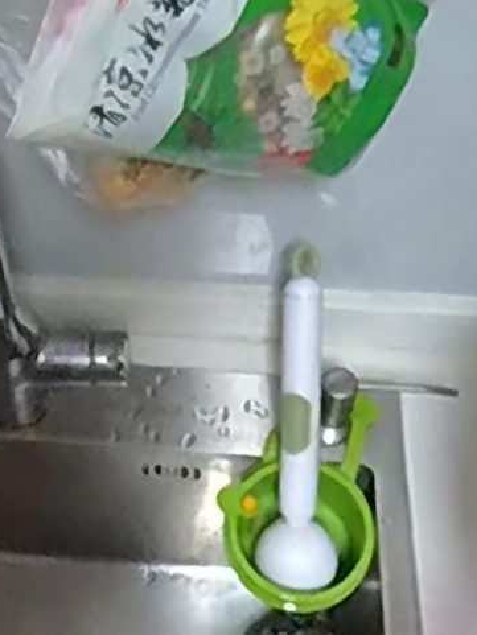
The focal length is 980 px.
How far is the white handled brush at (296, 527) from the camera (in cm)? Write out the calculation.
Edges: (296, 243), (296, 590)
Physical span across the view ~ 24.9 cm
Span in the image = 590 - 243 = 347 px
Distance = focal length * physical span / span in the image = 980 * 24.9 / 347 = 70.3 cm
